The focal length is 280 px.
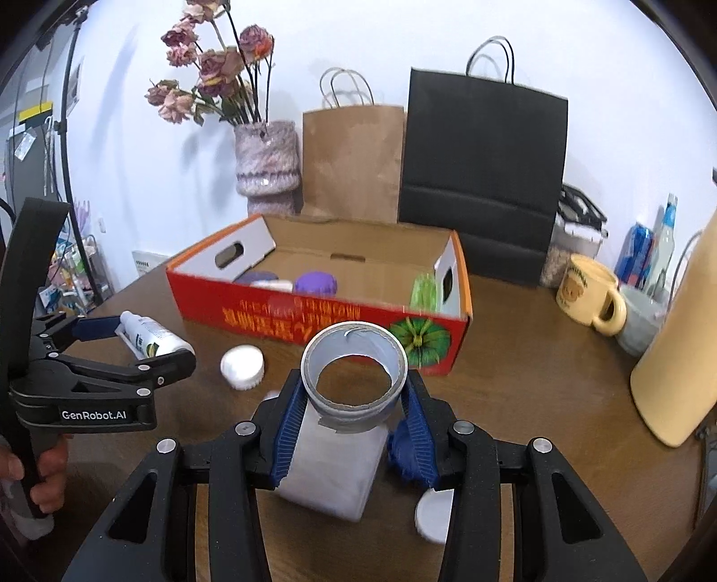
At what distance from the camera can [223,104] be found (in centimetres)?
38.9

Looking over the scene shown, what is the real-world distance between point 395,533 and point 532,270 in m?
0.413

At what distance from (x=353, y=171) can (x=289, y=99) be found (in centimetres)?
24.5

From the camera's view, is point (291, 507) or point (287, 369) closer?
point (291, 507)

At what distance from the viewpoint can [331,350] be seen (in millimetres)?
127

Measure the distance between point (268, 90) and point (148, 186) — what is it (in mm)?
617

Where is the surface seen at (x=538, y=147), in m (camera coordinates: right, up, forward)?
(0.268, 0.226, 0.285)

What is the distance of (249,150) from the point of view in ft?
1.382

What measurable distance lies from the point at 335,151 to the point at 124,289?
0.461m

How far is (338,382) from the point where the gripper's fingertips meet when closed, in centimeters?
11.2

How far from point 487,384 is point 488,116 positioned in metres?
0.359

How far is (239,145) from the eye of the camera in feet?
1.393

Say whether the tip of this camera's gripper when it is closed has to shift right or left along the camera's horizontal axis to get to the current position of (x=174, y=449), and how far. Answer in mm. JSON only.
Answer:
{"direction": "left", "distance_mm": 52}

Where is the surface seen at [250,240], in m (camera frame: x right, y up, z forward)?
(-0.166, 0.102, 0.411)

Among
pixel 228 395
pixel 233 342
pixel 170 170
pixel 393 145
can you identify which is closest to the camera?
pixel 228 395

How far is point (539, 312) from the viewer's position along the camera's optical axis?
0.329 meters

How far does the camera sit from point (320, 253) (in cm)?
45.5

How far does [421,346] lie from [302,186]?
0.432m

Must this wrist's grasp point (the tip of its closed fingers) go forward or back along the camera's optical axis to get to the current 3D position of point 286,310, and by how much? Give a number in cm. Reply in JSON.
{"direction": "forward", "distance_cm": 11.1}

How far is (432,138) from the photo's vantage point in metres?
0.342

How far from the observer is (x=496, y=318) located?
31.9 centimetres

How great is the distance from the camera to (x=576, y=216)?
314 millimetres

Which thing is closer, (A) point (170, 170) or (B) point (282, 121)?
(B) point (282, 121)

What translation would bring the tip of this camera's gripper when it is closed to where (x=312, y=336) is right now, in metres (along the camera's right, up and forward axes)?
(-0.040, 0.006, 0.123)

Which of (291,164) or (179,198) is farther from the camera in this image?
(179,198)

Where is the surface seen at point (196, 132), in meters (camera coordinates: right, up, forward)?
(-0.435, 0.473, 0.560)

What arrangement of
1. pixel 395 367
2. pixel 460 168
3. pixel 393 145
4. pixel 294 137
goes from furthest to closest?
pixel 294 137 → pixel 393 145 → pixel 460 168 → pixel 395 367
